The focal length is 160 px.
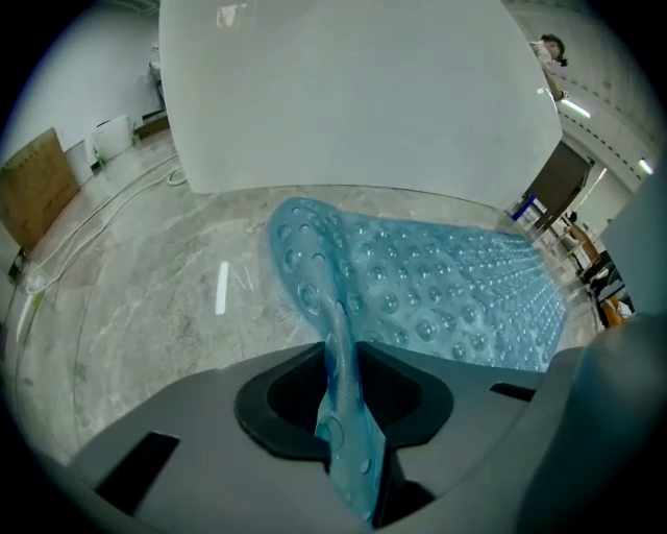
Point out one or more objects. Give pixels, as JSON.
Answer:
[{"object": "white curved panel", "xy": [355, 94]}]

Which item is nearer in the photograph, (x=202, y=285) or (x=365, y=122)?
(x=202, y=285)

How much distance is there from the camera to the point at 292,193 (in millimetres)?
285

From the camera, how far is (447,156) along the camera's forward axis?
0.314 meters

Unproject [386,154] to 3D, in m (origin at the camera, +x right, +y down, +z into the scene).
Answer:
(0.101, -0.242, 0.291)

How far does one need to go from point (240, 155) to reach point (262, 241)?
175mm

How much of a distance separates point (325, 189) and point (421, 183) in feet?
0.894

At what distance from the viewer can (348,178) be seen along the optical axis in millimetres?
324

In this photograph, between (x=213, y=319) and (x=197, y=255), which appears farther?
(x=197, y=255)

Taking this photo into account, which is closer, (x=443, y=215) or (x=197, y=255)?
(x=197, y=255)

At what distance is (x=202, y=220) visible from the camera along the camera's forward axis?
213mm

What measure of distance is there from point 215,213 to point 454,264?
424mm

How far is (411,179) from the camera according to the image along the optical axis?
0.362 m

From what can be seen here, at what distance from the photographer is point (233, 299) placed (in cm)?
15.9

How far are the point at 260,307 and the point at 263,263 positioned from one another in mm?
58

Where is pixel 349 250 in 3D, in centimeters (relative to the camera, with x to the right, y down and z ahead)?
(1.2, -1.9, 17.6)

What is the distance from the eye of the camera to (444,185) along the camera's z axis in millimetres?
397

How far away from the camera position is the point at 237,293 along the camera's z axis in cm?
16.3
